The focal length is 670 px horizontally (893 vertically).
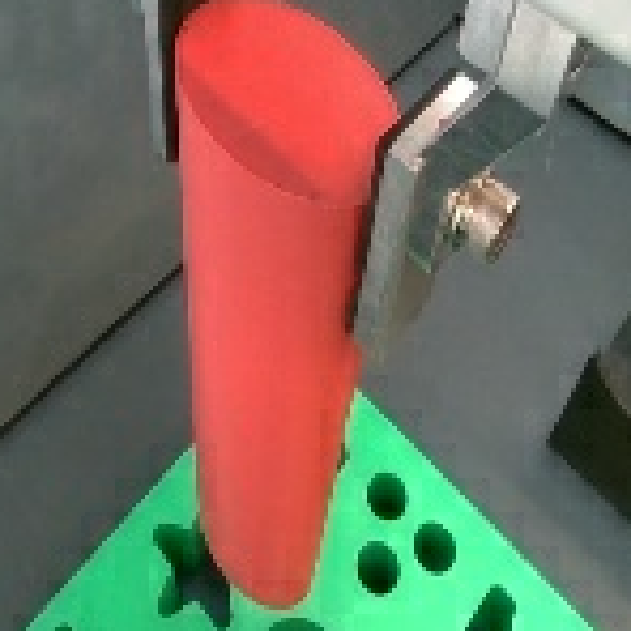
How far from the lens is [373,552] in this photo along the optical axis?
1.192 feet

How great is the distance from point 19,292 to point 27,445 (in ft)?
0.25

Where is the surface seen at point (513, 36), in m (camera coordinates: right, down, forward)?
(0.029, -0.031, 0.102)

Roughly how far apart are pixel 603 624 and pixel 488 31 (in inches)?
14.21

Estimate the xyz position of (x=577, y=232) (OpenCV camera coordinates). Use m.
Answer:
(0.200, -0.047, 0.540)

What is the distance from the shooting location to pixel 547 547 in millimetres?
416

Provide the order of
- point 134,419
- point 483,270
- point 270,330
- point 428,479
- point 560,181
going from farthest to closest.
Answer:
point 560,181 → point 483,270 → point 134,419 → point 428,479 → point 270,330

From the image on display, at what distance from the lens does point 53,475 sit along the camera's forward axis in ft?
1.36

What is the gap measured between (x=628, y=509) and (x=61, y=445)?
35.7 cm

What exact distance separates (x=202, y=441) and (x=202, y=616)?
0.557 feet

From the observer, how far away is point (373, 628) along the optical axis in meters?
0.34

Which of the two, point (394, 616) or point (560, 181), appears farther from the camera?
point (560, 181)

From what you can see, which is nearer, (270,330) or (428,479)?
(270,330)

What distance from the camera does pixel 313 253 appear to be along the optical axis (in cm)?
13.2

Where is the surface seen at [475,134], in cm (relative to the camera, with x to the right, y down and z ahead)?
(2.5, -2.2, 11.2)

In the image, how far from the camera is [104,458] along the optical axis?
422mm

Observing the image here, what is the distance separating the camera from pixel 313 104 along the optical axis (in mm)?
138

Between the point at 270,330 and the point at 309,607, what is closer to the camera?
the point at 270,330

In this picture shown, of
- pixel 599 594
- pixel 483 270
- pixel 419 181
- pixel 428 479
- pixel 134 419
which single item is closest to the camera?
pixel 419 181

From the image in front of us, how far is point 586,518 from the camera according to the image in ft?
1.40

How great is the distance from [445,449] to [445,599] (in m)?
0.11

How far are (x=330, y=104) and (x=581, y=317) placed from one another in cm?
40.8

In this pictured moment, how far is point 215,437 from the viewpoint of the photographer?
0.585ft
